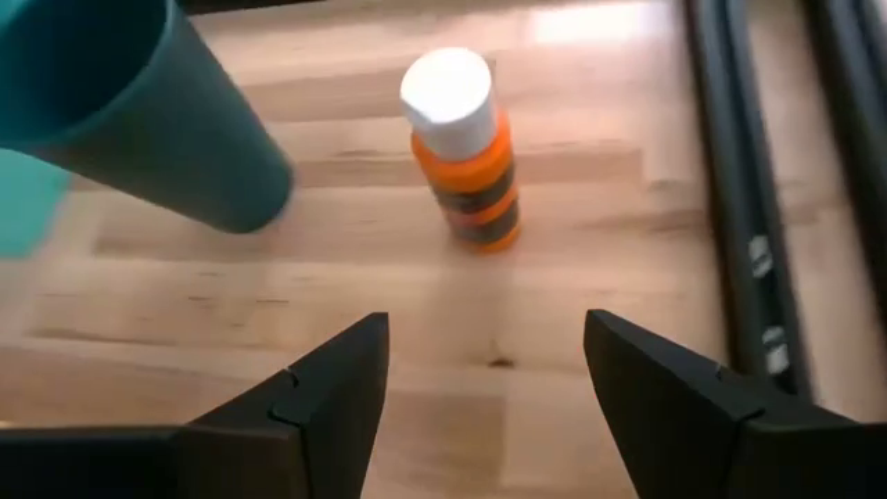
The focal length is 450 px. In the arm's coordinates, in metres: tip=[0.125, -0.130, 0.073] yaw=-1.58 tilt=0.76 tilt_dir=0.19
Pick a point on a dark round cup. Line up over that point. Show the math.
Dark round cup: at (126, 111)
Going straight down, the gripper lands at: (519, 371)
Error right in the picture: about -0.118 m
Error up in the picture: about 0.074 m
Picture right, in the arm's axes = (cos(yaw), sin(yaw)) = (cos(-1.58), sin(-1.58)) = (-0.009, -1.000)
Picture up, in the arm's axes = (-sin(yaw), cos(yaw)) = (1.000, -0.009)
Move = error right * picture right + error up * picture up = -0.118 * (-0.009, -1.000) + 0.074 * (1.000, -0.009) = (0.075, 0.117) m
Target = tip + move = (0.125, -0.130) + (0.075, 0.117) = (0.200, -0.013) m
Distance to move = sqrt(0.075^2 + 0.117^2) = 0.139 m
Lined up to begin with (within 0.02 m)? 0.139 >= 0.02, so no
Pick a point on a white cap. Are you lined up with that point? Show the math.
White cap: at (464, 144)
Going straight down, the gripper lands at: (519, 371)
Error right in the picture: about -0.009 m
Error up in the picture: about 0.057 m
Picture right, in the arm's axes = (cos(yaw), sin(yaw)) = (cos(-1.58), sin(-1.58)) = (-0.009, -1.000)
Picture up, in the arm's axes = (-sin(yaw), cos(yaw)) = (1.000, -0.009)
Move = error right * picture right + error up * picture up = -0.009 * (-0.009, -1.000) + 0.057 * (1.000, -0.009) = (0.057, 0.008) m
Target = tip + move = (0.125, -0.130) + (0.057, 0.008) = (0.182, -0.122) m
Distance to move = sqrt(0.057^2 + 0.008^2) = 0.058 m
Lined up (within 0.02 m)? 0.058 >= 0.02, so no
